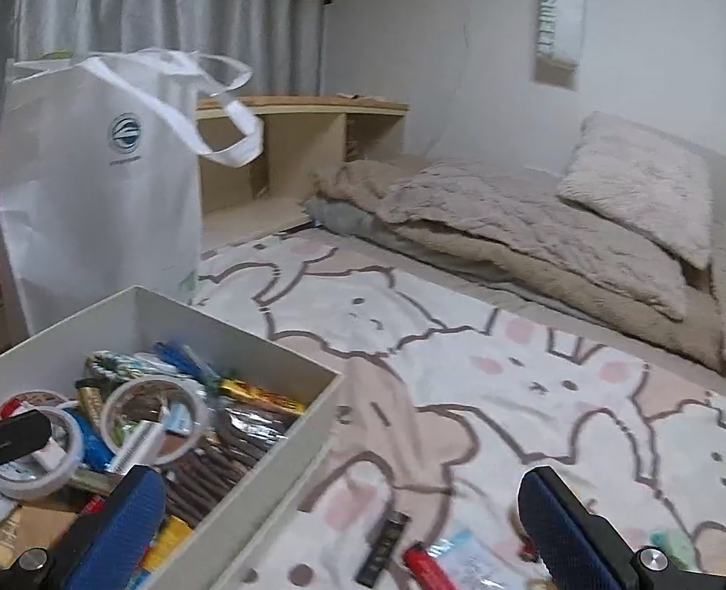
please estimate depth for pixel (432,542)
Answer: 312 millimetres
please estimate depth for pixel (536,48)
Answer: 968 millimetres
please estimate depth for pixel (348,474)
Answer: 374 millimetres
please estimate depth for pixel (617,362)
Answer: 568 millimetres
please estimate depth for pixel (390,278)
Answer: 760 millimetres
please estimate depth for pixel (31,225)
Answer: 309 millimetres
